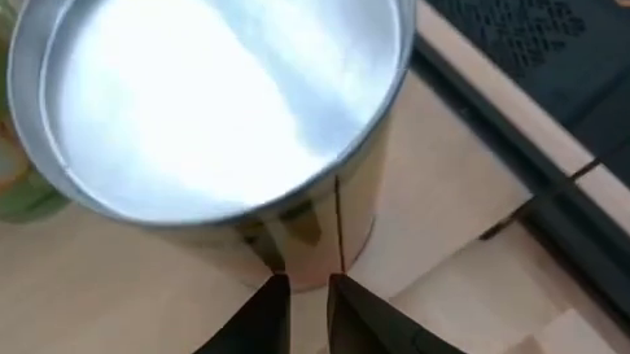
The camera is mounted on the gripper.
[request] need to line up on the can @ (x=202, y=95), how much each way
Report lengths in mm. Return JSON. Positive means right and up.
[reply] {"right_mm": -21, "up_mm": 51}
